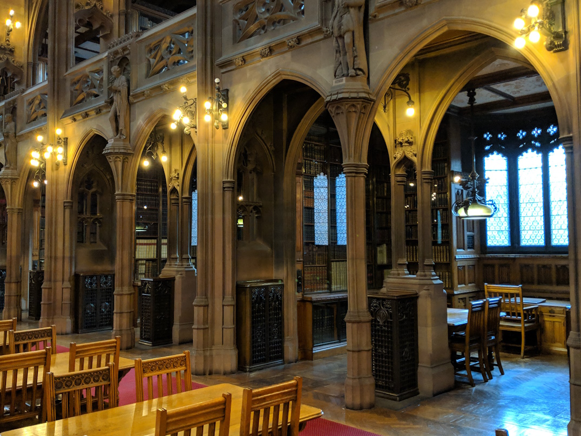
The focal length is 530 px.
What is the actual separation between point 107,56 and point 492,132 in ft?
24.7

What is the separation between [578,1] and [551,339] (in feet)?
18.8

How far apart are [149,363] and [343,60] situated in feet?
12.0

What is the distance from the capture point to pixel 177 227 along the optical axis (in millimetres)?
10113

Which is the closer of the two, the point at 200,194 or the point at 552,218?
the point at 200,194

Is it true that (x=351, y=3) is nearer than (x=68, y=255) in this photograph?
Yes

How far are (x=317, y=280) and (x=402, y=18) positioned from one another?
5.29 metres

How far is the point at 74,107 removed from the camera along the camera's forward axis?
10397 millimetres

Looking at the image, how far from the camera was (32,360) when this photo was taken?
12.3ft

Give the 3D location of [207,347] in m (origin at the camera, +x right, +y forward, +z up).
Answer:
(-1.11, 7.14, -1.73)

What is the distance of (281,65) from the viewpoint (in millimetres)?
6542

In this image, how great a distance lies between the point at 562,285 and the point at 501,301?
1980mm

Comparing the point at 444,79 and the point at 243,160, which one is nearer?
the point at 444,79

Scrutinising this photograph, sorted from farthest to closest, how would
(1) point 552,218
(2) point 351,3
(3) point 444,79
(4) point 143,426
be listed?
(1) point 552,218, (3) point 444,79, (2) point 351,3, (4) point 143,426

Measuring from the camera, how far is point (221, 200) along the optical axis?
23.8 ft

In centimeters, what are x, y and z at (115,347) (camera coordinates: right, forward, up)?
(-143, 433, -106)

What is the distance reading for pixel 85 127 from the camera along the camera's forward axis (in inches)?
397

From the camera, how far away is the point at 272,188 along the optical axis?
26.5ft

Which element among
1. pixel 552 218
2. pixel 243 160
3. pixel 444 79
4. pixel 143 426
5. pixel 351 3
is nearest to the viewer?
pixel 143 426

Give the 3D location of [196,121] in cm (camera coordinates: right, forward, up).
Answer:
(-132, 747, 136)

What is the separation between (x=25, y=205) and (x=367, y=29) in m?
11.1

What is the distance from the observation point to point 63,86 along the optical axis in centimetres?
1077

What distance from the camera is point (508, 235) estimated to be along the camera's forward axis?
1057 cm
